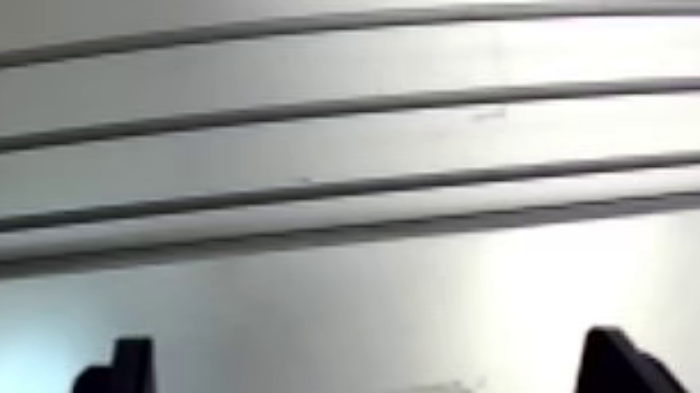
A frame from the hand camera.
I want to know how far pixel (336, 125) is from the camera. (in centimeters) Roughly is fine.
roughly 51 centimeters
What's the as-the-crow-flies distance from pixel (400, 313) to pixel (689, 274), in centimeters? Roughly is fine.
roughly 21 centimeters
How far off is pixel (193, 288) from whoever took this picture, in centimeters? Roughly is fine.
roughly 52 centimeters
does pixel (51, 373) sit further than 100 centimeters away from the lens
no
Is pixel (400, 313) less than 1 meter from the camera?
yes
